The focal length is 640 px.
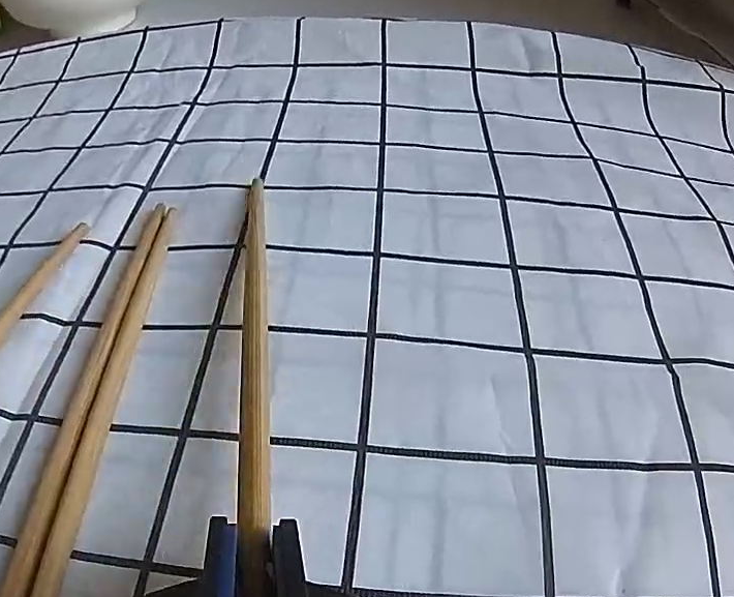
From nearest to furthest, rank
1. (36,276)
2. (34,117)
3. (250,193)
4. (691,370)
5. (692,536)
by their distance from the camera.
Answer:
(692,536) → (691,370) → (36,276) → (250,193) → (34,117)

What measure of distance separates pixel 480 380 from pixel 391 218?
0.077 m

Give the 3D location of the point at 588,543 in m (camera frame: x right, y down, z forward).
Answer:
(0.055, 0.056, 0.138)

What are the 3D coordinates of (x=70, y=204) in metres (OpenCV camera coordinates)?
(-0.118, -0.041, 0.236)

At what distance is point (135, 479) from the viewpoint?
147 millimetres

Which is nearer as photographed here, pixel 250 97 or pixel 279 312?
pixel 279 312

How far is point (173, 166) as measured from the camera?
258 mm

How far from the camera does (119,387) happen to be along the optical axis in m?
0.167

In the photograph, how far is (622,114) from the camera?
11.97 inches

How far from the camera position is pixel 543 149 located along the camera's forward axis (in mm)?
272

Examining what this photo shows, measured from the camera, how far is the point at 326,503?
14.5 cm

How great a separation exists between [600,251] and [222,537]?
16.9 centimetres

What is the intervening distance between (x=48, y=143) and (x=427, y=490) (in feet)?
0.814

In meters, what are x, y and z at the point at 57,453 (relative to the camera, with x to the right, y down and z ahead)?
(-0.080, 0.039, 0.147)

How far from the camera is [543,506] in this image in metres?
0.146

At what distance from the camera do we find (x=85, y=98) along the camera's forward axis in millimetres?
312

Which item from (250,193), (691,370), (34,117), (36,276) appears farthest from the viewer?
(34,117)

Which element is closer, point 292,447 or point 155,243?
point 292,447

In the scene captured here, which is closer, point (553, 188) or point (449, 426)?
point (449, 426)

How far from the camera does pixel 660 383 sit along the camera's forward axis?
0.175m

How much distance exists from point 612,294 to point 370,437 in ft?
0.330

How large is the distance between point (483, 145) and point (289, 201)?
9.4cm

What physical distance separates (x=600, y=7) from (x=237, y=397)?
0.476m
